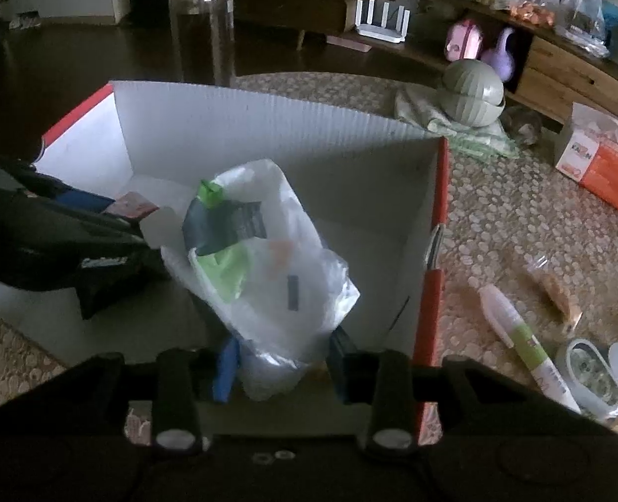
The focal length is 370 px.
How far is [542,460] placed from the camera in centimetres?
4.5

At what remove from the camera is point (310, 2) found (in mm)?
1523

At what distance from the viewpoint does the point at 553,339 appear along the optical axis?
0.256 m

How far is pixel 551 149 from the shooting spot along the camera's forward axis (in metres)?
0.445

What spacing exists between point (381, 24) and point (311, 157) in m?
1.704

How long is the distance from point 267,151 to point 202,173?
74mm

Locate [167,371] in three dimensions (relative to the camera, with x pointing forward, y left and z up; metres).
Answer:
(0.078, 0.032, -0.028)

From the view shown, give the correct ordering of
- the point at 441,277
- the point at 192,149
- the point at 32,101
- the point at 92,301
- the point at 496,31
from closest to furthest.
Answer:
the point at 441,277
the point at 92,301
the point at 192,149
the point at 496,31
the point at 32,101

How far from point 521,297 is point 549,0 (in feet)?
5.407

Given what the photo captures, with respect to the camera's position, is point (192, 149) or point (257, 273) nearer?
point (257, 273)

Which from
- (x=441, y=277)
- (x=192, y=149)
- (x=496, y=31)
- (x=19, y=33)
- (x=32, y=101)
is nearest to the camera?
(x=441, y=277)

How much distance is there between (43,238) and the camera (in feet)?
0.312

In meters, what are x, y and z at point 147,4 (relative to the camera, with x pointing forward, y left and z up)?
(1.969, 1.100, 1.724)

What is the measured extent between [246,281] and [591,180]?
48.3 centimetres

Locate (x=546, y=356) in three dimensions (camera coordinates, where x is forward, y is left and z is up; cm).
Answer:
(22.7, -17.8, -7.8)

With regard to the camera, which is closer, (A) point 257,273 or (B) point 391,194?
(A) point 257,273

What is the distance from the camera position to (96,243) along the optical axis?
0.115 metres

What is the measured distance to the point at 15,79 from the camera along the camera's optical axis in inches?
68.03

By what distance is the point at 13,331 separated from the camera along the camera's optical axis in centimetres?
22.1

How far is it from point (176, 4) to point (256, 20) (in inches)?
69.46

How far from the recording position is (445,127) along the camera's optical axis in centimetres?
41.7

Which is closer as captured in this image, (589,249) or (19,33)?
(589,249)

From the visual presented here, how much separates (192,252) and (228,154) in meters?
0.184
